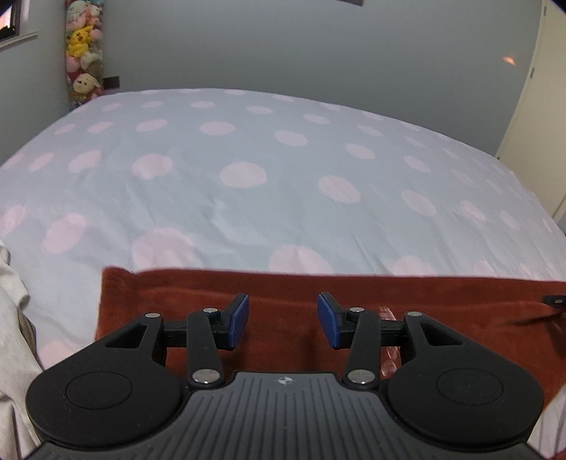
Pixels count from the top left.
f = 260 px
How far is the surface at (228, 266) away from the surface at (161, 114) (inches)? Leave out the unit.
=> 18.8
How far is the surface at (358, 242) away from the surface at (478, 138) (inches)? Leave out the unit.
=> 76.7
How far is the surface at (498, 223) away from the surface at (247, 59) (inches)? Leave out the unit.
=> 55.2
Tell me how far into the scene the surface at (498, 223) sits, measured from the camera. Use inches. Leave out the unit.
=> 16.5
